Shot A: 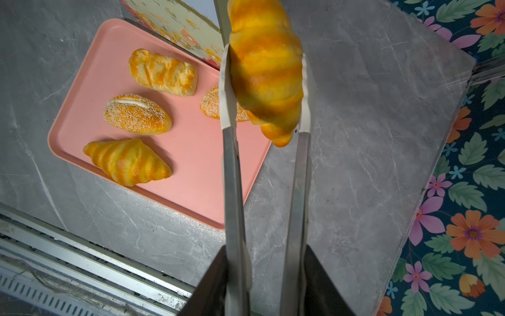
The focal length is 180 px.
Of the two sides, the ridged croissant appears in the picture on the left.
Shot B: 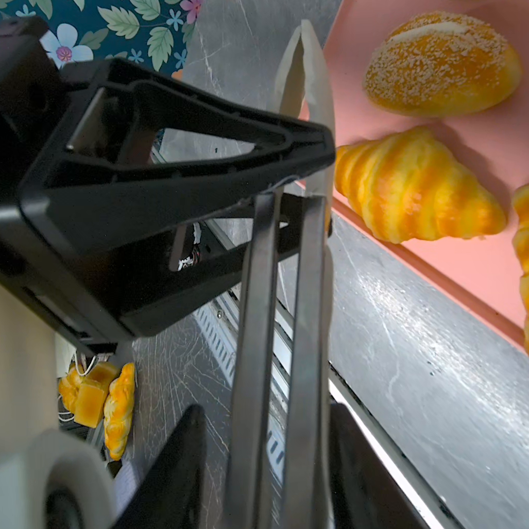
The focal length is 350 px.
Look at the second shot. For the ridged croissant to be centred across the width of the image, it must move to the left.
